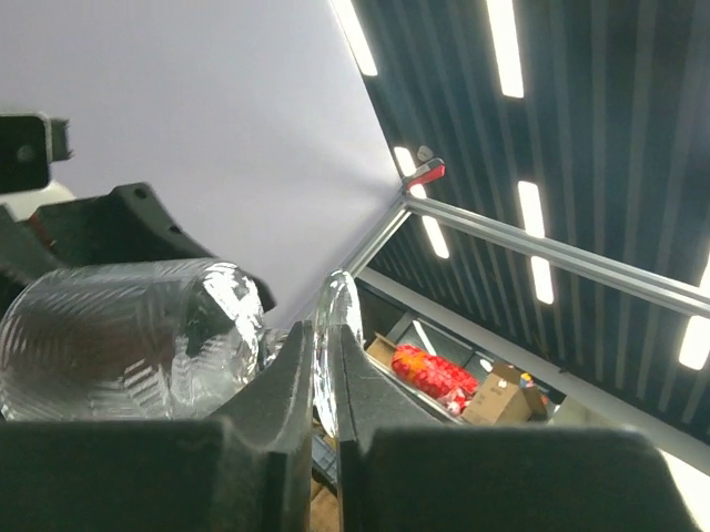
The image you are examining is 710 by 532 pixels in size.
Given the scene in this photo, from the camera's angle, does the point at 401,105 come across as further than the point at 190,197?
Yes

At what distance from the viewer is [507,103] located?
9.718 ft

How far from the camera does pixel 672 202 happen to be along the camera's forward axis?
2687 mm

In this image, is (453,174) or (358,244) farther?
(453,174)

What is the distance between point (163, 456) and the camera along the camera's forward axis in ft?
0.10

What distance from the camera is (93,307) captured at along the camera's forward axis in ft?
0.53

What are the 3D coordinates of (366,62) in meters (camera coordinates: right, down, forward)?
(0.084, -1.558, 3.664)

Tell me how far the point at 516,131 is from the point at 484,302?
8.603 feet

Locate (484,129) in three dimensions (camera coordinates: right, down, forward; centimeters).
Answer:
(87.8, -93.4, 330.2)

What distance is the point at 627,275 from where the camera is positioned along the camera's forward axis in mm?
809

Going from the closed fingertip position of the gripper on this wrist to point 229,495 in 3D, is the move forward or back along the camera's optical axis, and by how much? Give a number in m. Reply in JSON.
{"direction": "back", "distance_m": 0.114}

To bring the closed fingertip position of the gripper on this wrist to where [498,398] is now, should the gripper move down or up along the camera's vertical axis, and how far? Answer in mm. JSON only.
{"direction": "down", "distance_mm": 1493}

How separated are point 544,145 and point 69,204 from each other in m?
3.16

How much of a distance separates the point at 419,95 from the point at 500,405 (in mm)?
3612

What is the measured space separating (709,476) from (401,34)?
14.838ft

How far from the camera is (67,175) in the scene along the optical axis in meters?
0.60

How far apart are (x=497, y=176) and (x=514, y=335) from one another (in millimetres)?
2473

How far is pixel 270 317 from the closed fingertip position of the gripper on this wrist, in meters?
0.85

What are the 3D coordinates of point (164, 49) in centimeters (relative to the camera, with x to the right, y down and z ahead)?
(-25.6, -29.2, 62.9)

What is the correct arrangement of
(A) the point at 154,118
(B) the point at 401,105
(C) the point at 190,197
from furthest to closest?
(B) the point at 401,105 > (C) the point at 190,197 > (A) the point at 154,118

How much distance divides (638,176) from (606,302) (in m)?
1.55

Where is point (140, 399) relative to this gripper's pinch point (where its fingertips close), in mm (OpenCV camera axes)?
(-63, 25, 8)

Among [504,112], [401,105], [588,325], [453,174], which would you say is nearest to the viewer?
[504,112]

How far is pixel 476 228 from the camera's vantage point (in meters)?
1.05

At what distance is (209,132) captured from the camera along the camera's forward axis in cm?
72.2

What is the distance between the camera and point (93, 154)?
2.007 feet
